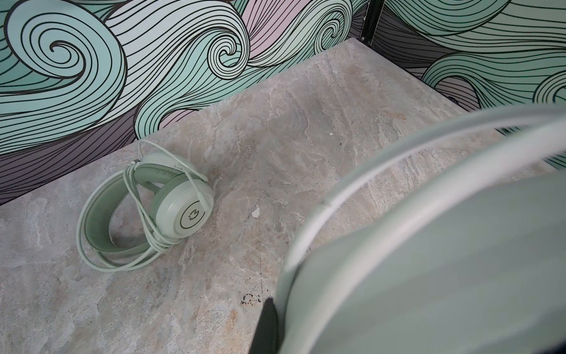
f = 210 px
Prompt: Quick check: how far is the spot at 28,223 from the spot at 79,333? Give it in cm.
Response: Estimated: 24.6 cm.

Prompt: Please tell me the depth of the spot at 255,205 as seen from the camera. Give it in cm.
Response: Roughly 41.8 cm from the viewpoint.

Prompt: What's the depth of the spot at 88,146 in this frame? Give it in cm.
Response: Maybe 47.4 cm.

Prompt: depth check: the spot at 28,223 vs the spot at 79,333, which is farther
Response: I'd go with the spot at 28,223.

